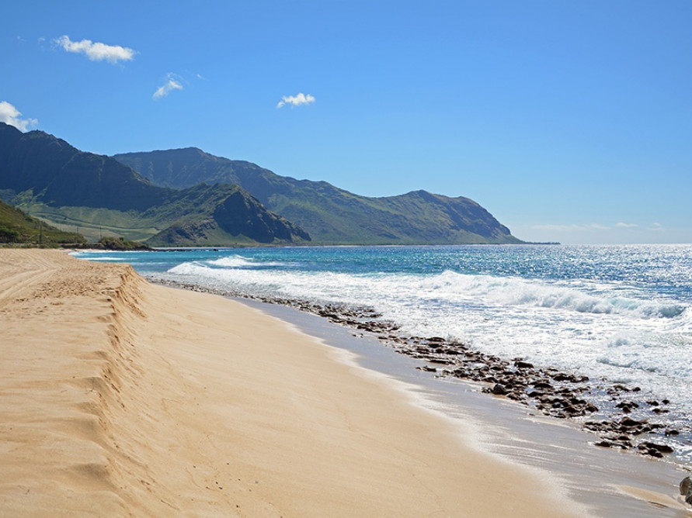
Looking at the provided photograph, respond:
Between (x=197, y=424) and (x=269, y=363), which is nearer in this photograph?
(x=197, y=424)

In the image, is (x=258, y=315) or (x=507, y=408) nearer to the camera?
(x=507, y=408)

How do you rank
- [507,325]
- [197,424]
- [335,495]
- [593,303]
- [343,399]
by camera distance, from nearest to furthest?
[335,495] → [197,424] → [343,399] → [507,325] → [593,303]

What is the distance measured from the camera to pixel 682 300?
3047 cm

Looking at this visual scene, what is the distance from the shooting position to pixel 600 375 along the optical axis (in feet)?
43.6

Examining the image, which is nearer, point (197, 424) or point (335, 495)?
point (335, 495)

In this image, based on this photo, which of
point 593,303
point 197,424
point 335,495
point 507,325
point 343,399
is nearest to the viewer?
point 335,495

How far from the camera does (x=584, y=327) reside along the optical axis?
20.1 meters

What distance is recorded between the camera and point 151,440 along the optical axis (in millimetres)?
5340

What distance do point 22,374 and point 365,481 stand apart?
4445 millimetres

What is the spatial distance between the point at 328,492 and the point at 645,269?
261ft

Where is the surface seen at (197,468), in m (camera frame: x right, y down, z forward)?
(-1.56, 2.21, 5.16)

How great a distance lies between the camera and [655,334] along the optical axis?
17810mm

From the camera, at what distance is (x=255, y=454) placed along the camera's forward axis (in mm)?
6044

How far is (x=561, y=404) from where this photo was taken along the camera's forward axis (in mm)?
10843

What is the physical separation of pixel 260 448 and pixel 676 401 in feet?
31.4

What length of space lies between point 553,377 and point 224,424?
9570mm

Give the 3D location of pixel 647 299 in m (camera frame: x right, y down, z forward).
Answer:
(16.88, 2.30, 28.26)

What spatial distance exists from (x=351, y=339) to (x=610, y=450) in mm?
11056

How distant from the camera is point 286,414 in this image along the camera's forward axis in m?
8.01

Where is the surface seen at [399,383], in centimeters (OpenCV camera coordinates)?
(131, 307, 1220)

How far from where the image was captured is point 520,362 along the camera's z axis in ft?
48.0

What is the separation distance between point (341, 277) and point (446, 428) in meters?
42.1
